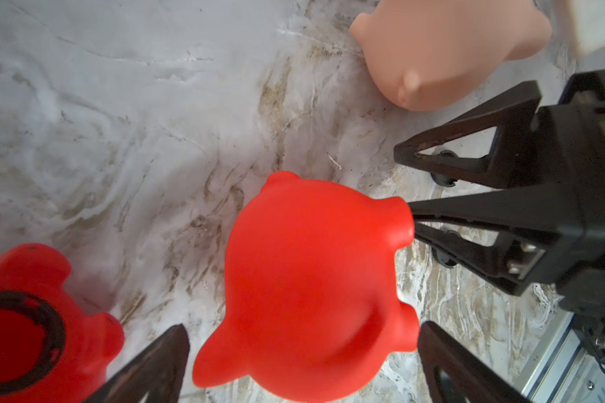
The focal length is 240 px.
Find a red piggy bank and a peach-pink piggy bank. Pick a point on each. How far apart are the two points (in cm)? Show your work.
Red piggy bank: pixel (316, 322), depth ≈ 10.2 cm
Peach-pink piggy bank: pixel (437, 36), depth ≈ 15.0 cm
Offset across the image ≈ 16.8 cm
Depth offset = 15.0 - 10.2 = 4.8 cm
Distance = sqrt(offset across the image^2 + depth offset^2) = sqrt(16.8^2 + 4.8^2) = 17.5 cm
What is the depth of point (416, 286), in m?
0.231
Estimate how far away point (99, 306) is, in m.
0.163
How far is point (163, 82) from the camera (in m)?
0.179
